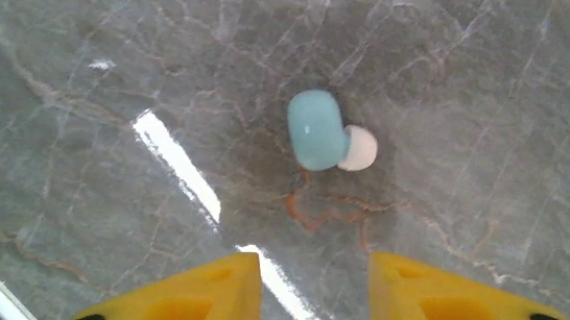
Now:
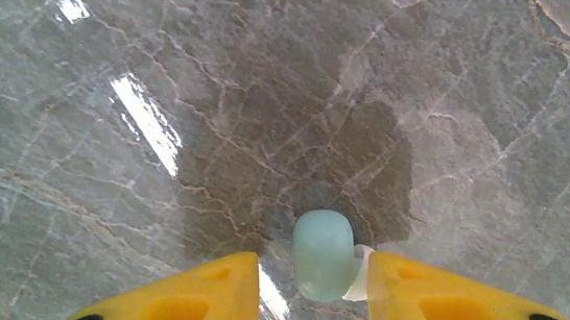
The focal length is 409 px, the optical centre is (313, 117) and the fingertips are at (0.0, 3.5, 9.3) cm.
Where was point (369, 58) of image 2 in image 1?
out of view
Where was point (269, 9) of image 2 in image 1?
out of view
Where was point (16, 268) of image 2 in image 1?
[70, 179]
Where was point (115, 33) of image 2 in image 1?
out of view
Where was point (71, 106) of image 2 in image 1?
[105, 32]
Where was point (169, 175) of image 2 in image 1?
[186, 82]
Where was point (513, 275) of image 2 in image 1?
[498, 149]
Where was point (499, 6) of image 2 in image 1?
out of view
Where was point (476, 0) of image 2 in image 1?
out of view
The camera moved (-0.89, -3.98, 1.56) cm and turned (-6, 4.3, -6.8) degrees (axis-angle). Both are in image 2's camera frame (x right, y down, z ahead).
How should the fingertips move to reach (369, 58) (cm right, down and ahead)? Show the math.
In image 1: out of view, so can't triangulate
Depth: about 9.1 cm
Right of the camera = (x - centre x) * depth / focal length = (369 - 313) * 9.1 / 409 = 1.2 cm
Down from the camera = (y - centre y) * depth / focal length = (58 - 117) * 9.1 / 409 = -1.3 cm
Offset = (right, down, depth) - fingertips = (1.2, -1.3, 9.1) - (0.0, 3.5, 9.3) = (1.2, -4.8, -0.2) cm
Between the fingers? no
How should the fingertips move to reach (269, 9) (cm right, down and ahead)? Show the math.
In image 1: out of view, so can't triangulate
Depth: about 8.7 cm
Right of the camera = (x - centre x) * depth / focal length = (269 - 313) * 8.7 / 409 = -0.9 cm
Down from the camera = (y - centre y) * depth / focal length = (9 - 117) * 8.7 / 409 = -2.3 cm
Offset = (right, down, depth) - fingertips = (-0.9, -2.3, 8.7) - (0.0, 3.5, 9.3) = (-0.9, -5.8, -0.6) cm
Between the fingers? no
